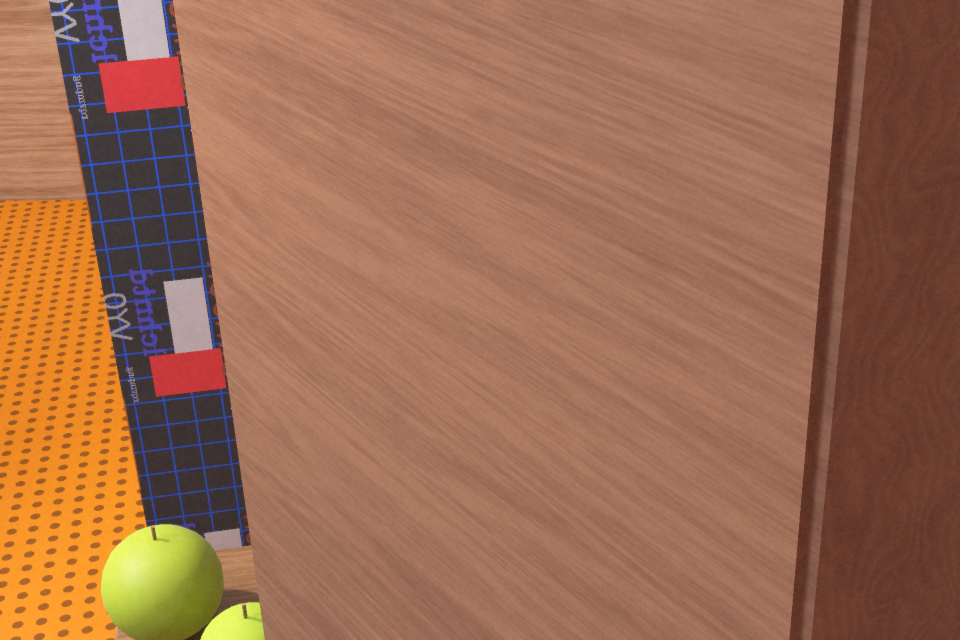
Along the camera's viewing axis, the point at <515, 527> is 0.52 metres out.
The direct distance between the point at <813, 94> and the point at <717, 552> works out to 0.15 metres.
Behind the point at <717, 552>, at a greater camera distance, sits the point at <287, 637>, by 0.35 metres.
